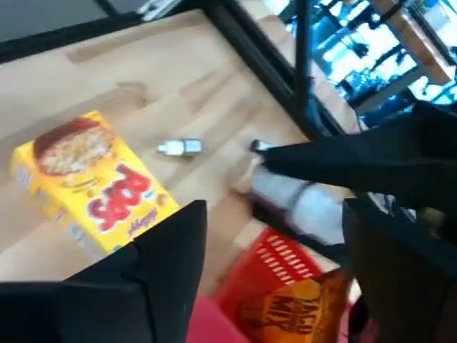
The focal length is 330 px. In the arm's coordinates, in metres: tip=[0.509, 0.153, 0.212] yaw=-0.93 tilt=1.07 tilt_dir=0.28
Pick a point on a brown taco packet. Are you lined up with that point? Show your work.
Brown taco packet: pixel (293, 316)
Going straight down, the gripper lands at: (116, 311)
Error right in the picture ≈ 0.137 m
Error up in the picture ≈ 0.001 m
Picture right, in the arm's axes = (cos(yaw), sin(yaw)) = (cos(-0.93), sin(-0.93)) = (0.598, -0.802)
Picture up, in the arm's axes = (-sin(yaw), cos(yaw)) = (0.802, 0.598)
Move = error right · picture right + error up · picture up = 0.137 · (0.598, -0.802) + 0.001 · (0.802, 0.598) = (0.083, -0.109) m
Target = tip + move = (0.509, 0.153) + (0.083, -0.109) = (0.592, 0.044) m
Distance to move = √(0.083² + (-0.109)²) = 0.137 m
Lined up (within 0.02 m)? 0.137 ≥ 0.02, so no
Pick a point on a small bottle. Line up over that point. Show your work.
Small bottle: pixel (176, 147)
Going straight down, the gripper lands at: (116, 311)
Error right in the picture ≈ 0.020 m
Error up in the picture ≈ 0.162 m
Picture right, in the arm's axes = (cos(yaw), sin(yaw)) = (cos(-0.93), sin(-0.93)) = (0.598, -0.802)
Picture up, in the arm's axes = (-sin(yaw), cos(yaw)) = (0.802, 0.598)
Move = error right · picture right + error up · picture up = 0.020 · (0.598, -0.802) + 0.162 · (0.802, 0.598) = (0.142, 0.081) m
Target = tip + move = (0.509, 0.153) + (0.142, 0.081) = (0.651, 0.234) m
Distance to move = √(0.142² + 0.081²) = 0.163 m
Lined up to begin with (within 0.02 m)? 0.163 ≥ 0.02, so no
